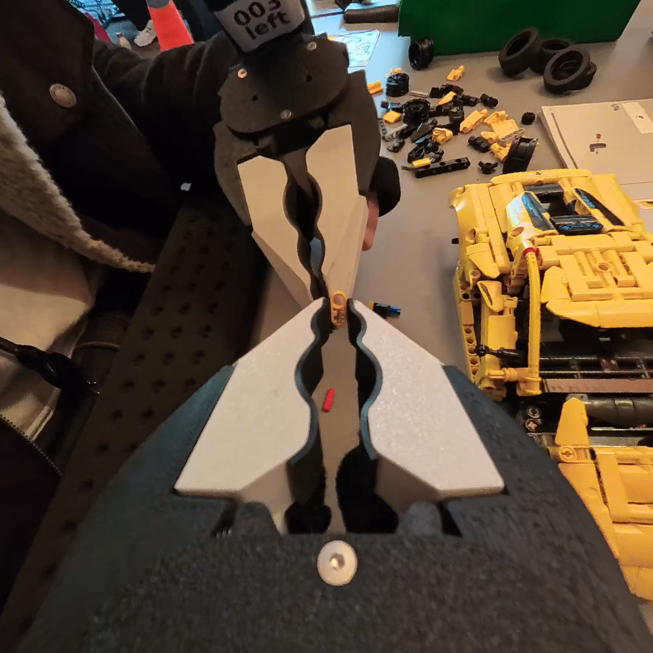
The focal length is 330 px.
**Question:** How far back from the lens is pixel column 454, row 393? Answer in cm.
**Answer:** 8.4

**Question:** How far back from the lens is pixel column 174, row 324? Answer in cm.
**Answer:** 25.6

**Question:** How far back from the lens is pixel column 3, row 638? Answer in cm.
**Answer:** 16.5

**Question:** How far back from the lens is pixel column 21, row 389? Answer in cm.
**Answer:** 26.1

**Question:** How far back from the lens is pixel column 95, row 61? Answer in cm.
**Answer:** 31.0

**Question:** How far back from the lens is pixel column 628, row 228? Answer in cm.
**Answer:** 18.0

